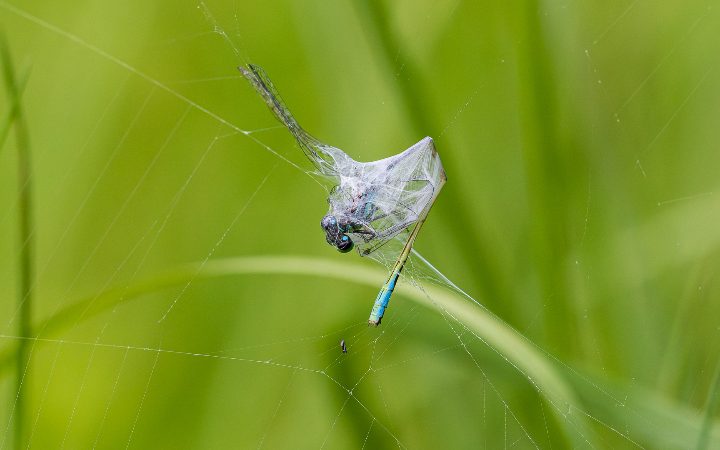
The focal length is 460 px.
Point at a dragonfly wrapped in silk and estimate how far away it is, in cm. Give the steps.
Pixel: (366, 191)
Edges: (251, 64), (411, 250)
Size in pixels = sqrt((411 - 251)^2 + (250 - 64)^2) = 245 px
True size ≈ 2.8 cm
Distance from the camera = focal length * true size / size in pixels = 460 * 2.8 / 245 = 5.3 cm
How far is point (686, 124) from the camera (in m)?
0.067
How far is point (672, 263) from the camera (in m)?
0.066
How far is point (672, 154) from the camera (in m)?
0.068
